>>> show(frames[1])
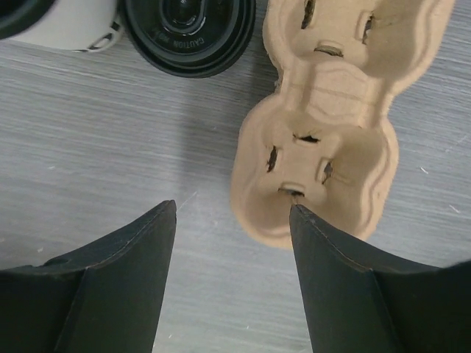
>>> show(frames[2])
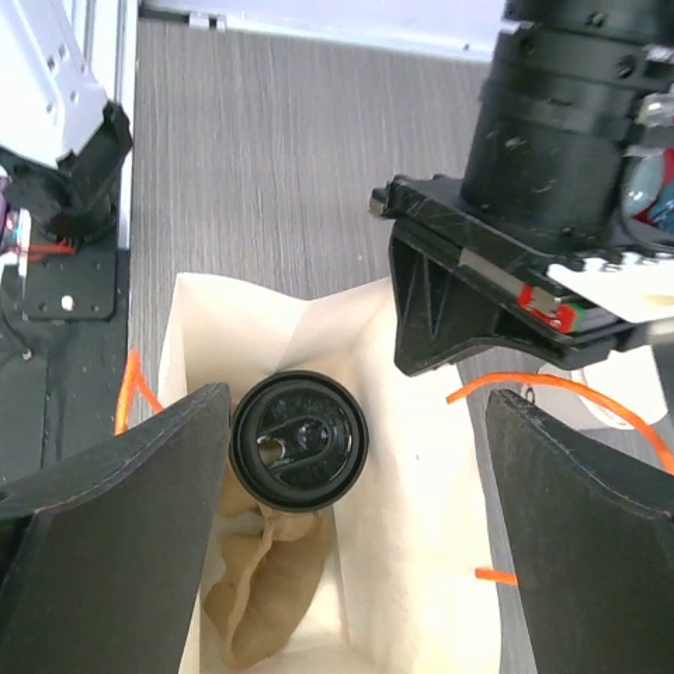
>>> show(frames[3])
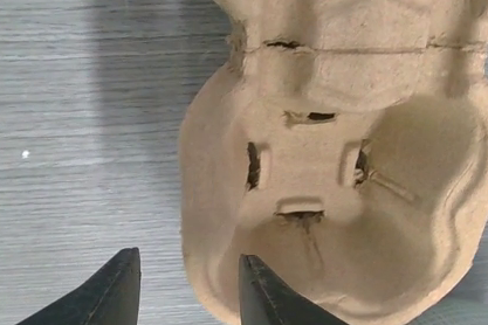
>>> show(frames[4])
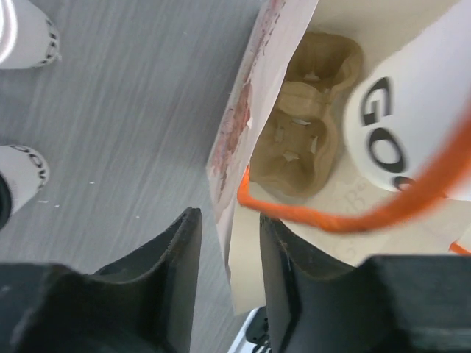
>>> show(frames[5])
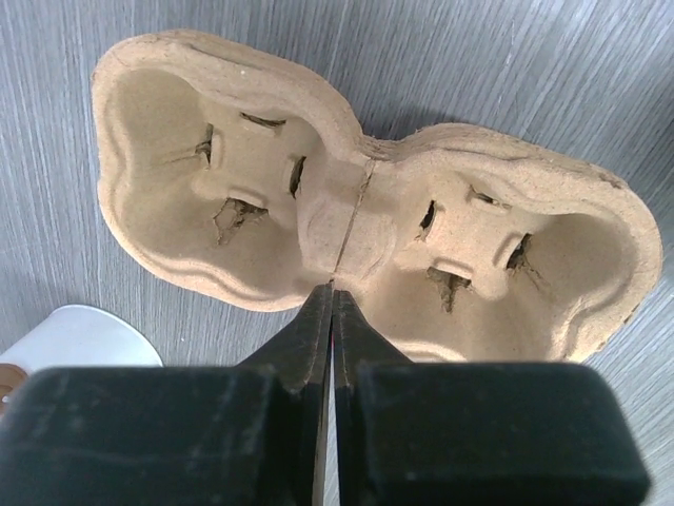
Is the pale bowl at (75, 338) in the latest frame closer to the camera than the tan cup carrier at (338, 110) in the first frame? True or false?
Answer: False.
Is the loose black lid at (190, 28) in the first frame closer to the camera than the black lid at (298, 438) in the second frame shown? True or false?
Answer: True.
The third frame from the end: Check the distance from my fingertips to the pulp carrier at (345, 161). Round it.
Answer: 8 cm.
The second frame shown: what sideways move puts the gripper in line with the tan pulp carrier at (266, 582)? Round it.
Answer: 7 cm to the left.
